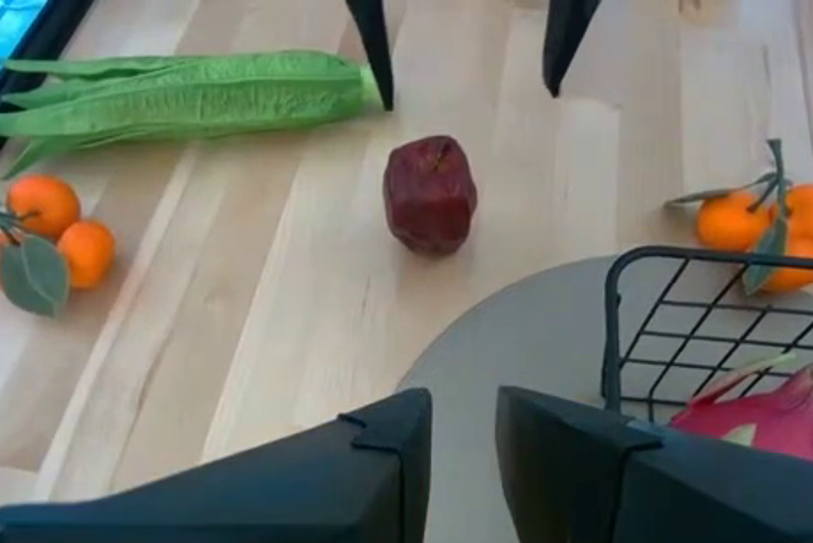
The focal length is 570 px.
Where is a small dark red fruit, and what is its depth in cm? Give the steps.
Location: (428, 183)
Edge pixels: (430, 137), (430, 253)
Span in the image = 253 − 137 = 116 px
Actual span ≈ 7.0 cm
Depth = focal length × actual span / span in the image = 570 × 7.0 / 116 = 34.4 cm
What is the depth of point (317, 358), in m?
0.361
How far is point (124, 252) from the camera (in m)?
0.401
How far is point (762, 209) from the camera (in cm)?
36.0
